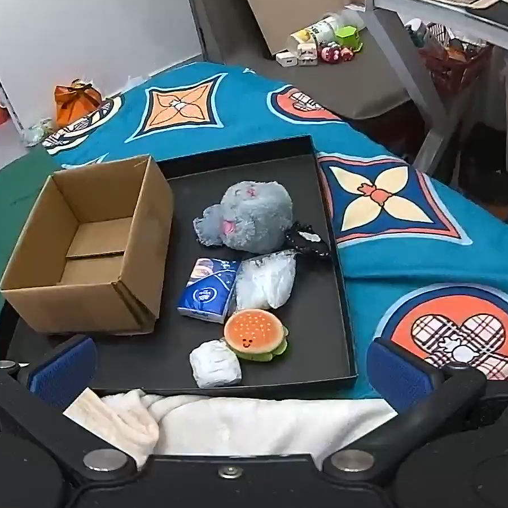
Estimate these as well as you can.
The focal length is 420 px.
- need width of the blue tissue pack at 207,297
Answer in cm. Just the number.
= 5
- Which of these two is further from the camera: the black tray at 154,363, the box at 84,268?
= box
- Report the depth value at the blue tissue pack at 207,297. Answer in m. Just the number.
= 0.43
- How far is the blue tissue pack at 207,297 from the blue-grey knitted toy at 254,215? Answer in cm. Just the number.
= 10
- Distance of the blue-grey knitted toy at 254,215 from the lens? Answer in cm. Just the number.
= 44
